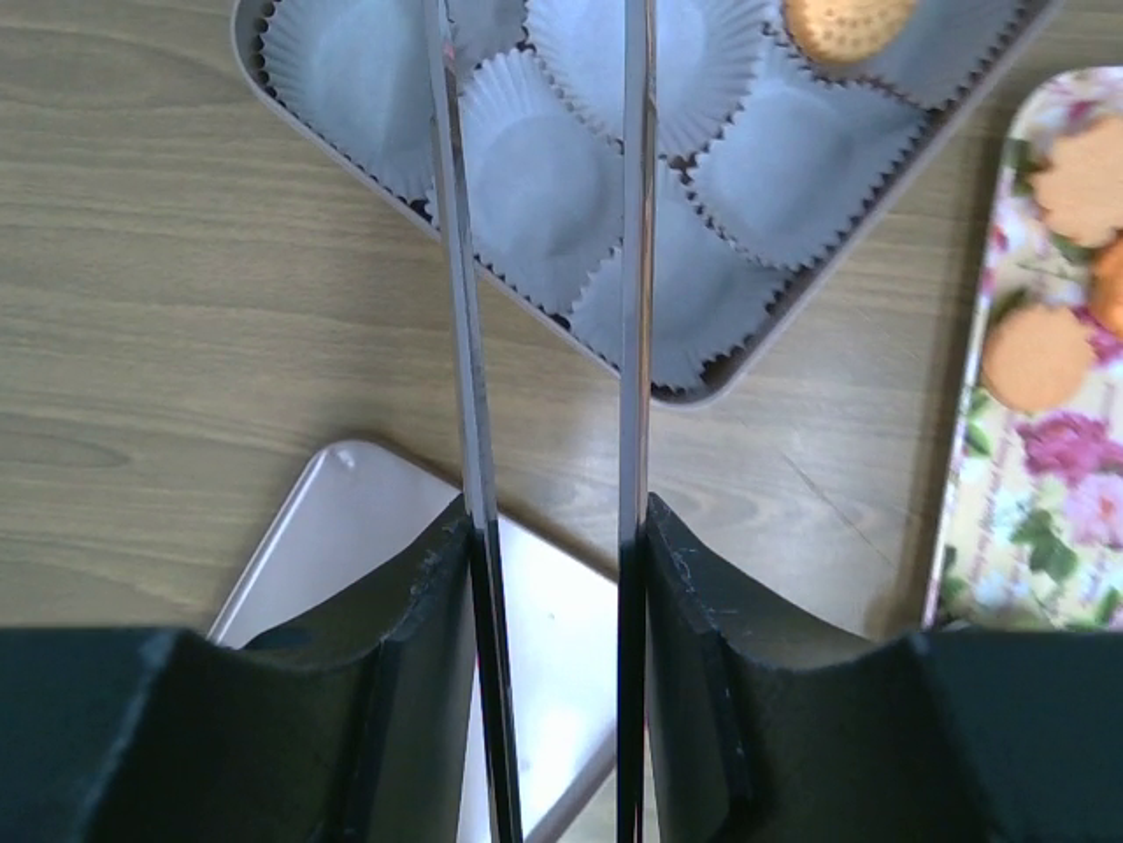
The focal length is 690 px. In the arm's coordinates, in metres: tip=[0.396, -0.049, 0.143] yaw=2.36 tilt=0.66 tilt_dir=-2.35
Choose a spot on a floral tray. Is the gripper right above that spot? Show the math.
Floral tray: pixel (1030, 518)
Where the gripper would land: (565, 398)
Offset right in the picture ≈ 0.196 m
Offset up in the picture ≈ -0.053 m
Picture right, in the arm's axes = (cos(yaw), sin(yaw)) = (cos(2.36), sin(2.36)) = (-0.710, 0.704)
Picture up, in the arm's axes = (-sin(yaw), cos(yaw)) = (-0.704, -0.710)
Move = offset right × picture right + offset up × picture up = 0.196 × (-0.710, 0.704) + (-0.053) × (-0.704, -0.710) = (-0.102, 0.176) m
Target = tip + move = (0.396, -0.049) + (-0.102, 0.176) = (0.294, 0.127) m
Distance to move = √((-0.102)² + 0.176²) = 0.203 m
Lined up (within 0.02 m)? 0.203 ≥ 0.02, so no
